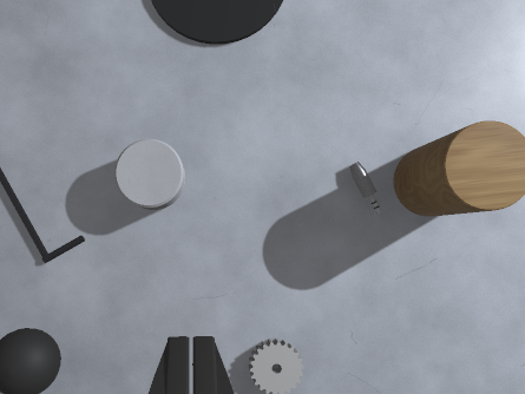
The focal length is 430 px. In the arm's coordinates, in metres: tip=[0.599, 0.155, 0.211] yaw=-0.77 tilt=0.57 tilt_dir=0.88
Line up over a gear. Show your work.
Gear: at (277, 375)
Spot straight below the gripper: (201, 294)
Error right in the image ≈ 0.050 m
Error up in the image ≈ -0.052 m
Image right, in the arm's axes = (cos(yaw), sin(yaw)) = (cos(-0.77), sin(-0.77)) = (0.718, -0.696)
Image up, in the arm's axes = (-sin(yaw), cos(yaw)) = (0.696, 0.718)
Move = error right × image right + error up × image up = 0.050 × (0.718, -0.696) + (-0.052) × (0.696, 0.718) = (0.000, -0.072) m
Target = tip + move = (0.599, 0.155) + (0.000, -0.072) = (0.599, 0.083) m
Length of the move = √(0.000² + (-0.072)²) = 0.072 m
Lined up to begin with (within 0.02 m)? 0.072 ≥ 0.02, so no
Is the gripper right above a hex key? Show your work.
Hex key: at (26, 218)
Spot straight below the gripper: (201, 294)
Error right in the image ≈ -0.119 m
Error up in the image ≈ 0.051 m
Image right, in the arm's axes = (cos(yaw), sin(yaw)) = (cos(-0.77), sin(-0.77)) = (0.718, -0.696)
Image up, in the arm's axes = (-sin(yaw), cos(yaw)) = (0.696, 0.718)
Move = error right × image right + error up × image up = -0.119 × (0.718, -0.696) + 0.051 × (0.696, 0.718) = (-0.050, 0.119) m
Target = tip + move = (0.599, 0.155) + (-0.050, 0.119) = (0.549, 0.274) m
Length of the move = √((-0.050)² + 0.119²) = 0.129 m
Lined up (within 0.02 m)? 0.129 ≥ 0.02, so no
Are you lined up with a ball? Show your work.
Ball: at (24, 362)
Spot straight below the gripper: (201, 294)
Error right in the image ≈ -0.104 m
Error up in the image ≈ -0.035 m
Image right, in the arm's axes = (cos(yaw), sin(yaw)) = (cos(-0.77), sin(-0.77)) = (0.718, -0.696)
Image up, in the arm's axes = (-sin(yaw), cos(yaw)) = (0.696, 0.718)
Move = error right × image right + error up × image up = -0.104 × (0.718, -0.696) + (-0.035) × (0.696, 0.718) = (-0.099, 0.047) m
Target = tip + move = (0.599, 0.155) + (-0.099, 0.047) = (0.500, 0.202) m
Length of the move = √((-0.099)² + 0.047²) = 0.110 m
Lined up (within 0.02 m)? 0.110 ≥ 0.02, so no
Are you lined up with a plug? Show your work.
Plug: at (365, 184)
Spot straight below the gripper: (201, 294)
Error right in the image ≈ 0.108 m
Error up in the image ≈ 0.074 m
Image right, in the arm's axes = (cos(yaw), sin(yaw)) = (cos(-0.77), sin(-0.77)) = (0.718, -0.696)
Image up, in the arm's axes = (-sin(yaw), cos(yaw)) = (0.696, 0.718)
Move = error right × image right + error up × image up = 0.108 × (0.718, -0.696) + 0.074 × (0.696, 0.718) = (0.129, -0.022) m
Target = tip + move = (0.599, 0.155) + (0.129, -0.022) = (0.728, 0.133) m
Length of the move = √(0.129² + (-0.022)²) = 0.131 m
Lined up (within 0.02 m)? 0.131 ≥ 0.02, so no
